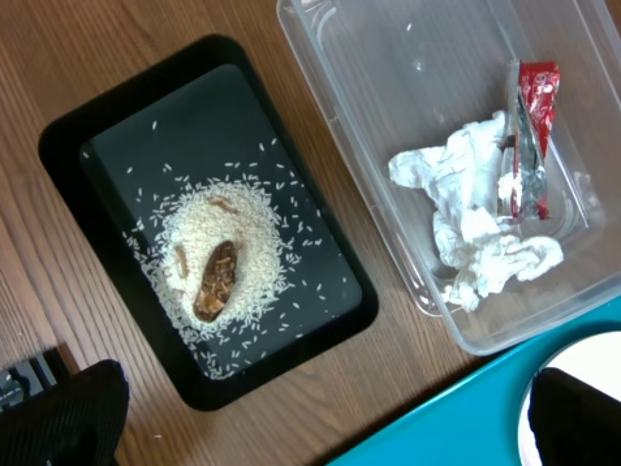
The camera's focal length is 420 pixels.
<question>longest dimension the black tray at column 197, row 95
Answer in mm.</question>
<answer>Looks like 280 millimeters.</answer>
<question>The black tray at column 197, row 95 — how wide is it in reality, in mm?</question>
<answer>Probably around 190 millimeters.</answer>
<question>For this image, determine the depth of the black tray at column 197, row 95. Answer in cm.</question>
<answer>Roughly 36.8 centimeters.</answer>
